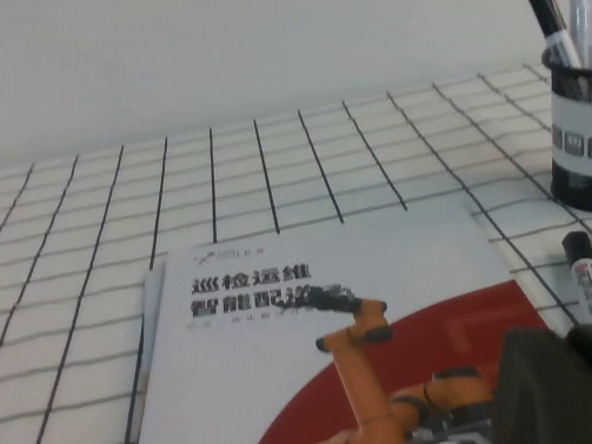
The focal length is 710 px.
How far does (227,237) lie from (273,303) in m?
0.113

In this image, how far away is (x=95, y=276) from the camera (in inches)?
20.46

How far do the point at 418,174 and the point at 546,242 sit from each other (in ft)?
0.468

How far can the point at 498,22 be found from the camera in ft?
2.458

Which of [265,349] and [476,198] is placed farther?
[476,198]

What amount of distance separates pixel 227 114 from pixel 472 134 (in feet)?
0.889

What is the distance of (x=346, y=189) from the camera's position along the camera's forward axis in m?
0.575

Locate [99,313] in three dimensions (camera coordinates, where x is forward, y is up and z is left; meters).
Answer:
(0.472, -0.061, 0.131)

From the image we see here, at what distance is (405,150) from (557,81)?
0.183 meters

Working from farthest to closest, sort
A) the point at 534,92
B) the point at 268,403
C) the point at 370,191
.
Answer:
the point at 534,92, the point at 370,191, the point at 268,403

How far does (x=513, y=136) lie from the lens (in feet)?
1.995

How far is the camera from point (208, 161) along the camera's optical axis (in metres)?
0.683

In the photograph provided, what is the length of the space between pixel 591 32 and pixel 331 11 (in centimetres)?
31.1

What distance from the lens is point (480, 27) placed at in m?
0.750

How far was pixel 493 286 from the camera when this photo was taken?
1.359 feet

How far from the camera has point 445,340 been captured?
37.8 cm

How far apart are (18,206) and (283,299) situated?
0.349 m

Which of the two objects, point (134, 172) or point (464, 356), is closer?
point (464, 356)

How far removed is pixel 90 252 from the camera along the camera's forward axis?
1.822 ft

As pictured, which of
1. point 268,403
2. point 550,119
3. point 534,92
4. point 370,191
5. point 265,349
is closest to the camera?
point 268,403

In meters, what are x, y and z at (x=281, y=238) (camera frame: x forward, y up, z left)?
(0.511, -0.012, 0.010)

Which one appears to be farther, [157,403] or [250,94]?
[250,94]

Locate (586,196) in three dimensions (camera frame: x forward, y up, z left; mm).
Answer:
(472, 17, -189)
